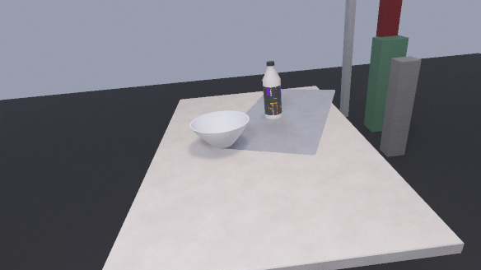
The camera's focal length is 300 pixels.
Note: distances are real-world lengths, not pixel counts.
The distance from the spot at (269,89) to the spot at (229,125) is 9 inches.
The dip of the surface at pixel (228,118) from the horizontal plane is 56°.
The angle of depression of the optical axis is 24°.
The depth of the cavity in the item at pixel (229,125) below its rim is 3 inches.
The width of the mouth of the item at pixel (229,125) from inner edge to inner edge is 7 inches.
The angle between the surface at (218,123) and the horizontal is 53°.
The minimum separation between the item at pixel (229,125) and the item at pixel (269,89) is 6 inches.
